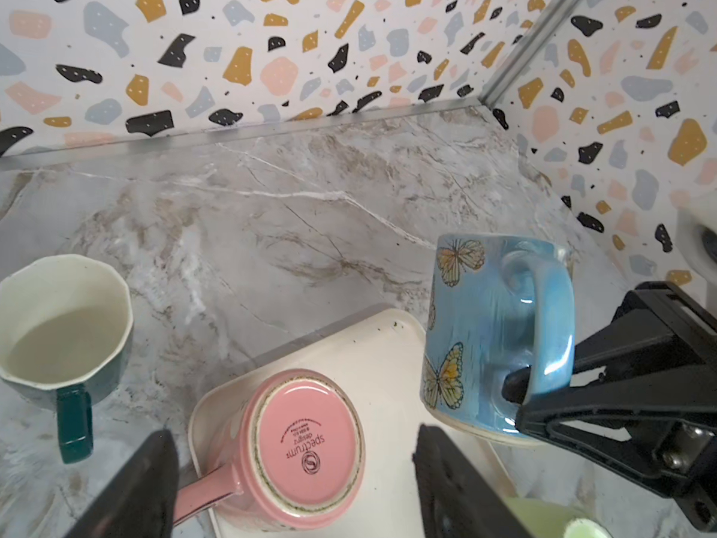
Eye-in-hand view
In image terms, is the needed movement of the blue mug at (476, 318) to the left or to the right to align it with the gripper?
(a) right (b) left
(b)
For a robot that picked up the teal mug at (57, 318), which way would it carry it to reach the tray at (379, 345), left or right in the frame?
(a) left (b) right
(b)
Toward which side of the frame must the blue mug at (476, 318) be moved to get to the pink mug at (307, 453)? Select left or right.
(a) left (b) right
(a)
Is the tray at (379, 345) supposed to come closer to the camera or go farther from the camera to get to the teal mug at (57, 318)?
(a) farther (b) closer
(b)
